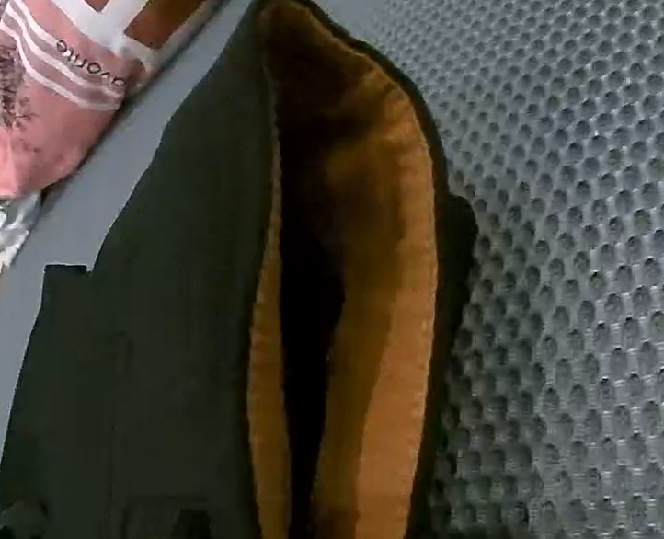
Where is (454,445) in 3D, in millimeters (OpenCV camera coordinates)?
(28, 38, 118)

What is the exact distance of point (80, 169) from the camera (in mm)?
514

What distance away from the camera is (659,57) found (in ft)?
0.362

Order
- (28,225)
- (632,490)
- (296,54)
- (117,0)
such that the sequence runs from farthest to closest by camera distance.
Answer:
1. (28,225)
2. (117,0)
3. (296,54)
4. (632,490)

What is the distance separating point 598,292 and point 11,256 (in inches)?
29.37

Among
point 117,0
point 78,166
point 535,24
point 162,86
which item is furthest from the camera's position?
point 78,166

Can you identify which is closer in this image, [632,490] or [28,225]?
[632,490]

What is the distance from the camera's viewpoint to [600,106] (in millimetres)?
119

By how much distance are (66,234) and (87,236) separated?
0.084 m

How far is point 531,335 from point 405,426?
4.2 cm

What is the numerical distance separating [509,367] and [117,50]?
0.366 m

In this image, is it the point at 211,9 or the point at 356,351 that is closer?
the point at 356,351

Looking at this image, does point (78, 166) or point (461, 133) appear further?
point (78, 166)

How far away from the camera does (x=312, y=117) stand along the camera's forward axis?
117mm

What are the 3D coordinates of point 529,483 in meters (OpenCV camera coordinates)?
(0.041, 0.041, 0.103)

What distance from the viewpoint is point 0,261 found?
833 mm

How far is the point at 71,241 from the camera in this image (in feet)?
1.435

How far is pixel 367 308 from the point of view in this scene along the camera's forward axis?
105 mm

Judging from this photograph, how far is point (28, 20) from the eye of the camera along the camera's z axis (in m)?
0.370

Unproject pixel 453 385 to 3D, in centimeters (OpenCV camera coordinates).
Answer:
(2.8, 2.6, 12.4)

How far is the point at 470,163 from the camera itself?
0.143 meters

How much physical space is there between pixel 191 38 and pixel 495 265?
0.331m

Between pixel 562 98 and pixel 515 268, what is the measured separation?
0.045 meters
